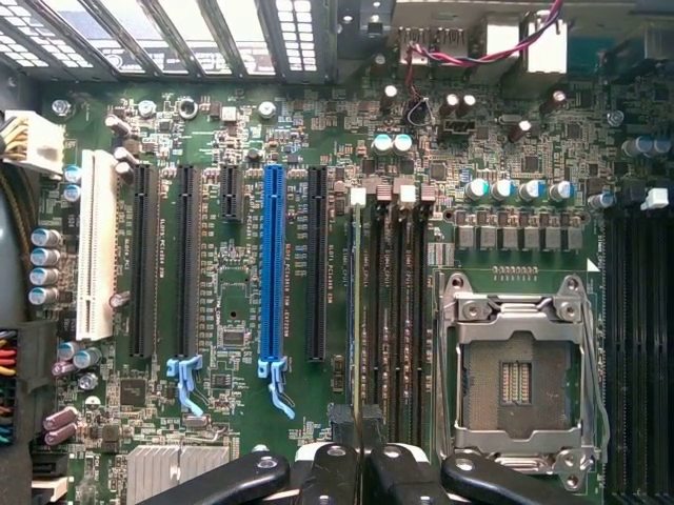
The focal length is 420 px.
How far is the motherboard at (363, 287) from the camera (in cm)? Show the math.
Real span ~ 26.9 cm
Edges: (39, 289), (604, 287)
Span in pixels = sqrt((604 - 39)**2 + (289 - 287)**2) = 565 px
Distance = focal length * real span / span in pixels = 420 * 26.9 / 565 = 20.0 cm
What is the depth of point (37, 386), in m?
0.180
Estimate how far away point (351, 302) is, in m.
0.196
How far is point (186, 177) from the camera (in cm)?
19.3
